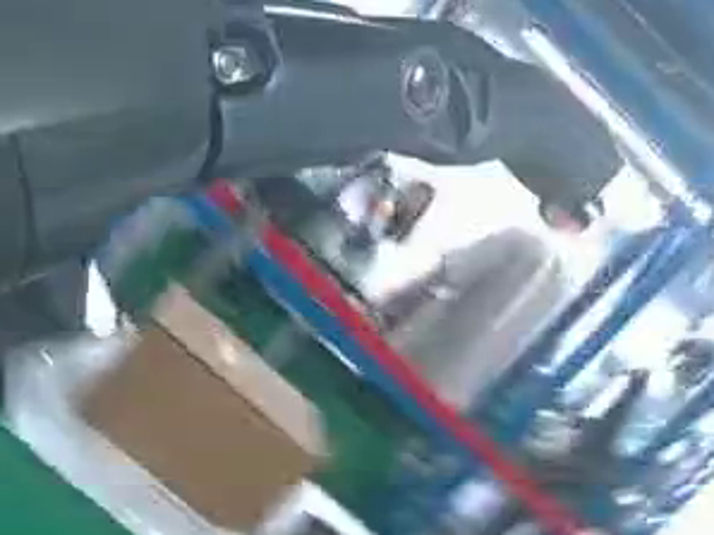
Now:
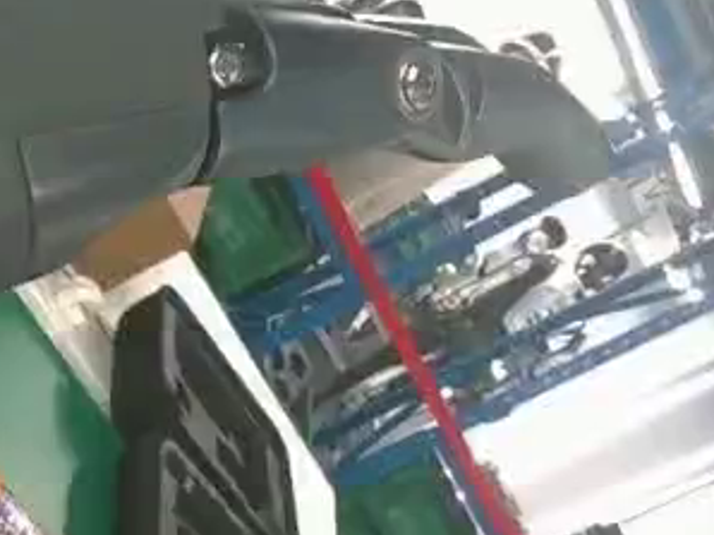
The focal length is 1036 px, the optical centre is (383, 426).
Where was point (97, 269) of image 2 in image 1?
[232, 518]
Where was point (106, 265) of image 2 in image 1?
[249, 514]
